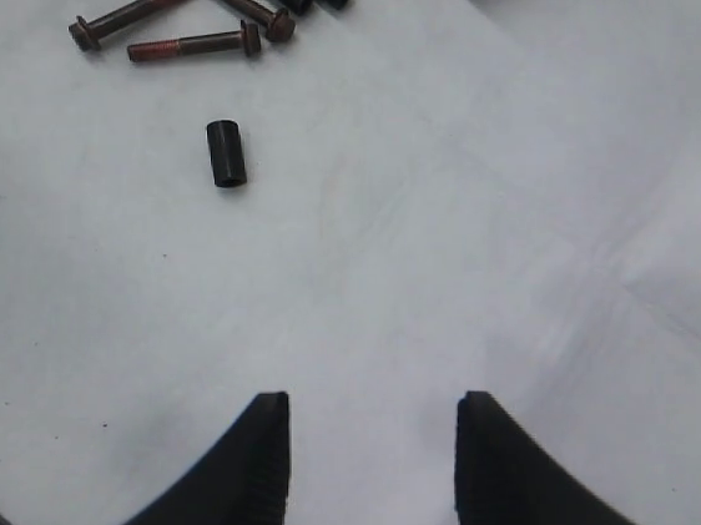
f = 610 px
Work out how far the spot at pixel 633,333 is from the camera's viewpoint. 13.8 in
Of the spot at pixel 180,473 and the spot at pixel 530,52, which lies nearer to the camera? the spot at pixel 180,473
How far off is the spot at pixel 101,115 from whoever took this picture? 13.7 in
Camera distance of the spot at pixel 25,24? 13.9 in
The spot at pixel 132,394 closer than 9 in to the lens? no
